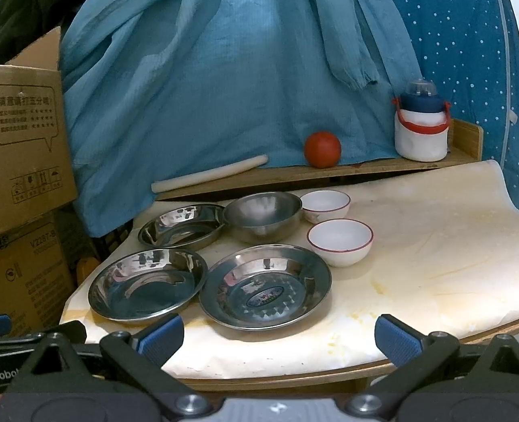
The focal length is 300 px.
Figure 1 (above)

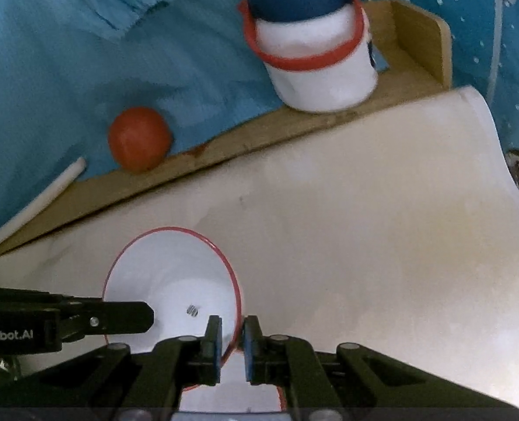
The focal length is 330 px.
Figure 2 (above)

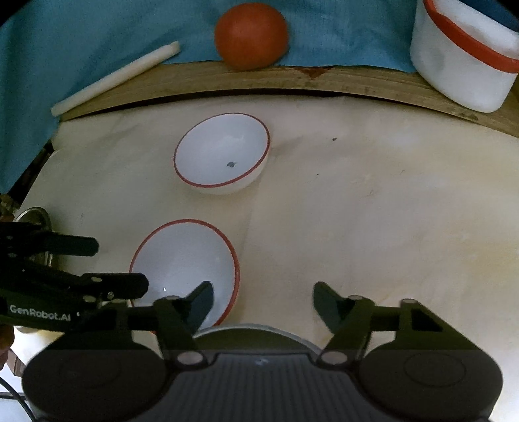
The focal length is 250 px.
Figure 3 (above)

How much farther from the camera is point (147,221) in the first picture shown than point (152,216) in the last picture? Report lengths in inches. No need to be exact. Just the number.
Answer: 14
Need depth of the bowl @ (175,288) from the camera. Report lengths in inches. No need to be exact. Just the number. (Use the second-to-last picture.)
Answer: 6
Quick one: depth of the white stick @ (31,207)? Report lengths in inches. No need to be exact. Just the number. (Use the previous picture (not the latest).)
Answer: 15
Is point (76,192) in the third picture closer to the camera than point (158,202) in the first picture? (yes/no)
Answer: Yes
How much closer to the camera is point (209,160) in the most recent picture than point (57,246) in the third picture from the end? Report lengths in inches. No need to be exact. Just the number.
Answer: 5
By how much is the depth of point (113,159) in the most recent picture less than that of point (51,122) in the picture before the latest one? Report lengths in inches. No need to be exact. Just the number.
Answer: 3
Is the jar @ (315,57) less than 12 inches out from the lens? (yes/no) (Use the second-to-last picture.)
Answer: Yes
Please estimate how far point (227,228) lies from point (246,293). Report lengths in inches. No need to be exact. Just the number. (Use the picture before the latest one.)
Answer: 3
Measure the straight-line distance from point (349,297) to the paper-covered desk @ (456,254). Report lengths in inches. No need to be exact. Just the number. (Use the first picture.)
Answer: 7
